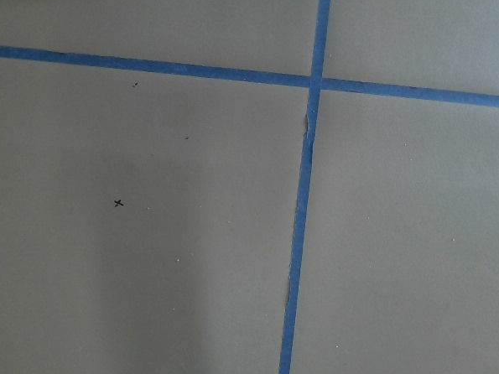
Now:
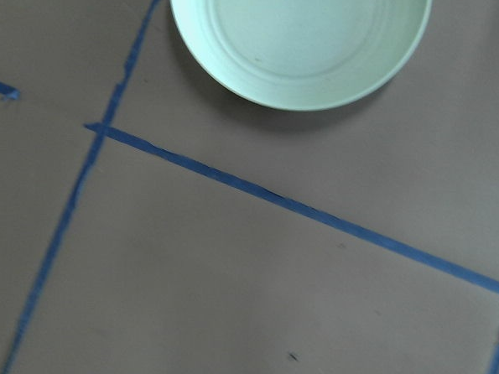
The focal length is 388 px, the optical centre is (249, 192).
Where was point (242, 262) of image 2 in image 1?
[43, 130]
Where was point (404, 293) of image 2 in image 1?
[209, 115]
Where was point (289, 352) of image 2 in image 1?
[116, 203]
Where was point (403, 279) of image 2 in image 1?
[204, 101]
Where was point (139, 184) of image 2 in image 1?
out of view
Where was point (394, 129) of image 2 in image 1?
out of view
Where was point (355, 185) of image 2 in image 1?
[131, 20]
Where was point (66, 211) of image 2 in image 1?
out of view
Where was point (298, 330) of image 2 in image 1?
[118, 180]
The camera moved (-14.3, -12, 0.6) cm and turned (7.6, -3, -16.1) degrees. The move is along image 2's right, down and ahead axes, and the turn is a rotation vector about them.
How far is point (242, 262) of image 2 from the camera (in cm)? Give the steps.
In image 1: (43, 130)
Lens distortion: small
Corrected for the turn = (43, 130) rotated by (-7.6, 3, 16.1) degrees = (89, 133)
Disparity in x = 89 - 242 = -153 px
Pixels from centre = 89 - 249 = -160 px
Depth = (focal length × move right - pixels from centre × move ahead) / disparity = (388 × (-14.3) - (-160) × 0.6) / (-153) = (-5548.4 - (-96)) / (-153) = -5452.4 / (-153) = 35.6 cm
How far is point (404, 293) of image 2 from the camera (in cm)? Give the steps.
In image 1: (209, 115)
Lens distortion: small
Corrected for the turn = (209, 115) rotated by (-7.6, 3, 16.1) degrees = (245, 162)
Disparity in x = 245 - 404 = -159 px
Pixels from centre = 245 - 249 = -4 px
Depth = (focal length × move right - pixels from centre × move ahead) / disparity = (388 × (-14.3) - (-4) × 0.6) / (-159) = (-5548.4 - (-2.4)) / (-159) = -5546 / (-159) = 34.9 cm
